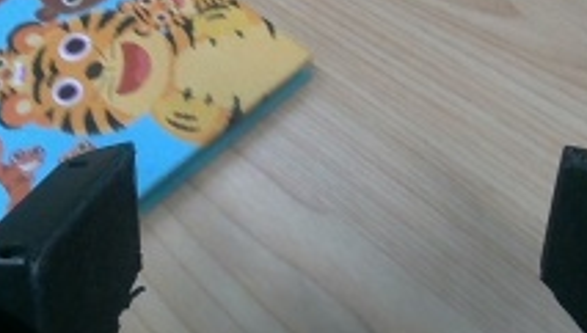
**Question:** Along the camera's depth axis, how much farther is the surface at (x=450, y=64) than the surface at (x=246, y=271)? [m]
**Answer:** 0.033m

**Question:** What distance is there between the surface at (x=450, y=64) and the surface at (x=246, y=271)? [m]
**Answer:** 0.086m

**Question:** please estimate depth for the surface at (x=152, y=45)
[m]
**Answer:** 0.163m

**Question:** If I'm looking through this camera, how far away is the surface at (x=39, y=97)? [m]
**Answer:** 0.153m

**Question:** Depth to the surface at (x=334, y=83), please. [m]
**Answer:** 0.172m

